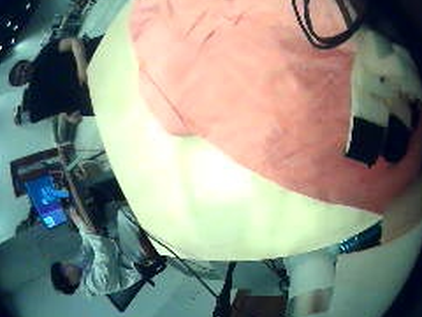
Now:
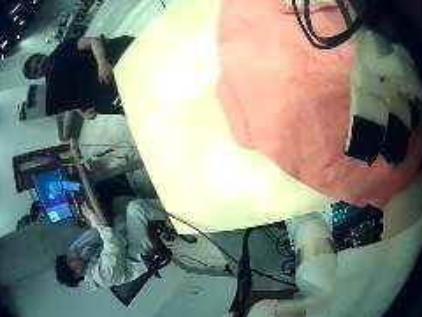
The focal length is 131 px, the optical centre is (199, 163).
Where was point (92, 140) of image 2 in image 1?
[86, 141]
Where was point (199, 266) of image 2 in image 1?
[198, 270]
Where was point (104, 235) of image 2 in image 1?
[94, 244]
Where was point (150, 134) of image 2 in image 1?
[118, 144]
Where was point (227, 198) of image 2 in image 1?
[208, 228]
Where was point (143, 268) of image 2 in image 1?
[137, 275]
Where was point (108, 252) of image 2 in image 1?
[99, 262]
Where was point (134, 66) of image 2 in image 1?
[103, 64]
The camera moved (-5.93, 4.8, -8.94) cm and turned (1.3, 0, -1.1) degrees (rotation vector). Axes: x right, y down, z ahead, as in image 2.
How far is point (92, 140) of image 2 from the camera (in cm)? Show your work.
Match in image 1: (86, 141)
Lens distortion: too large to triangulate
Depth ≈ 236.8 cm
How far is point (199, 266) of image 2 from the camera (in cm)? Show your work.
Match in image 1: (198, 270)
Lens distortion: too large to triangulate
Depth ≈ 157.7 cm
